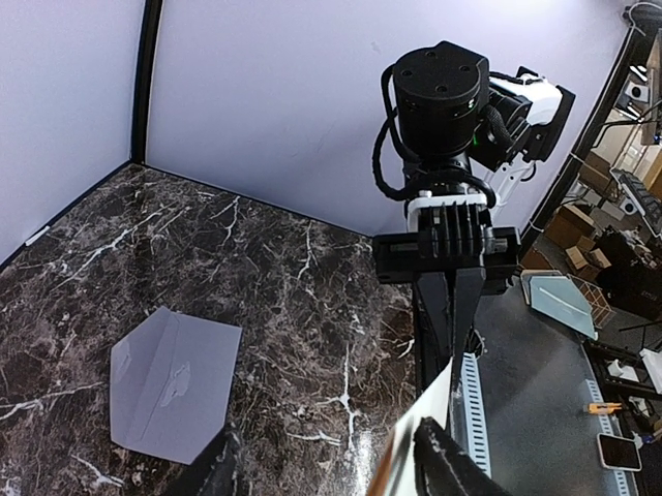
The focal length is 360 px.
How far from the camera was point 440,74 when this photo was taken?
0.200 metres

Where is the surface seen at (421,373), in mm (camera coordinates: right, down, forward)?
(160, 200, 536)

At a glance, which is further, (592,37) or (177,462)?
(592,37)

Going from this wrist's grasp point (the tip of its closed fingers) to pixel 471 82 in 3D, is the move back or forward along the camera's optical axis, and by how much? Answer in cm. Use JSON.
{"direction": "forward", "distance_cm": 10.0}

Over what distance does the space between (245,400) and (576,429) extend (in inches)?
24.00

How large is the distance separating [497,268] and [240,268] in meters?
0.464

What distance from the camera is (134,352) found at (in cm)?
41.8

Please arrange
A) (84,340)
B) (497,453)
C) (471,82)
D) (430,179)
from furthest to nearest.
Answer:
(497,453) > (84,340) > (430,179) > (471,82)

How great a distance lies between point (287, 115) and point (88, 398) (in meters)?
0.654

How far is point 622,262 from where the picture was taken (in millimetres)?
2538

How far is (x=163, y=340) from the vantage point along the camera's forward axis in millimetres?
448

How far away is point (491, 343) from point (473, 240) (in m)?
0.518

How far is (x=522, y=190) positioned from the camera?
74.3 cm

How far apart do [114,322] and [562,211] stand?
388.5 cm

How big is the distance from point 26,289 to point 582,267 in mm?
3803

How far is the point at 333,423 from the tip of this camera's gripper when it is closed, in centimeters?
38.1

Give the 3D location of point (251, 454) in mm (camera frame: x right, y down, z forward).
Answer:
(-17, 49, 75)

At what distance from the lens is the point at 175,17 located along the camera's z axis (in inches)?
24.85

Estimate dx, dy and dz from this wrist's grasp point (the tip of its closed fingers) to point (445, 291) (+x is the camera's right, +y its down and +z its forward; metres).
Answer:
(0.075, -0.027, 0.121)

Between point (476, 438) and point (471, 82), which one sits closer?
point (471, 82)

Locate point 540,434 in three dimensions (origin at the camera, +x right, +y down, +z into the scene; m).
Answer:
(0.378, 0.321, 0.478)

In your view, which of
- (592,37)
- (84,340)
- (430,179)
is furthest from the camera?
(592,37)

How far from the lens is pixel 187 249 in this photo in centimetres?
60.6

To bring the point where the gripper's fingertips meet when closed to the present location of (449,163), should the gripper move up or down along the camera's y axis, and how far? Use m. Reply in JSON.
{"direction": "up", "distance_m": 0.116}

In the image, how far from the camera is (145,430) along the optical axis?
34.5cm

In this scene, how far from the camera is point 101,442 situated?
0.312 meters

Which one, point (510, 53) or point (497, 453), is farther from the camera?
point (510, 53)
